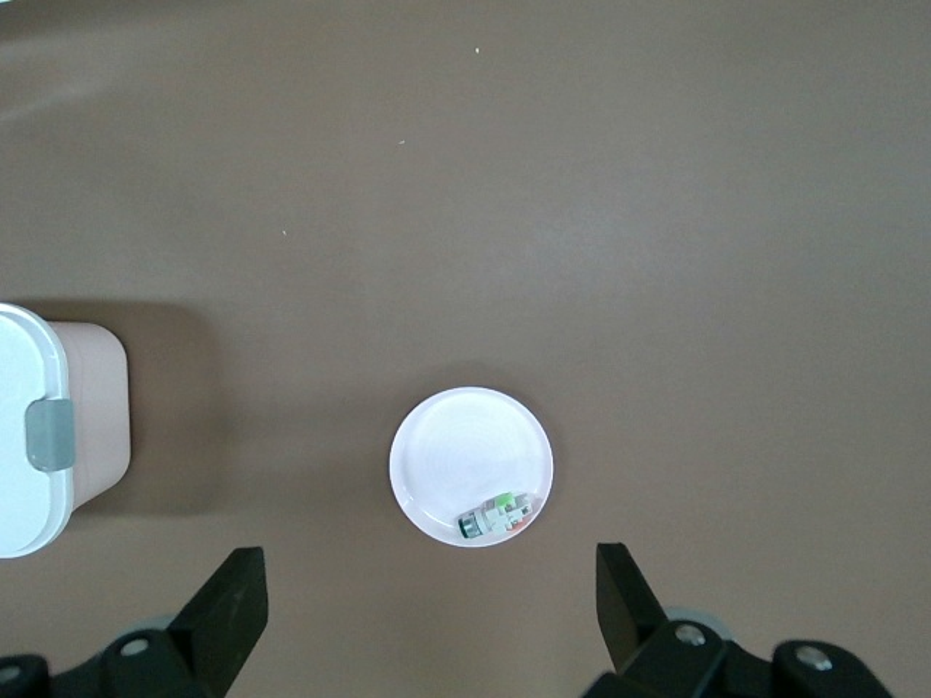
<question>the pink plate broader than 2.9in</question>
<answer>yes</answer>
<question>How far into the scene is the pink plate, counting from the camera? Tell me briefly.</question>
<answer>The camera sees the pink plate at a depth of 25.4in.</answer>
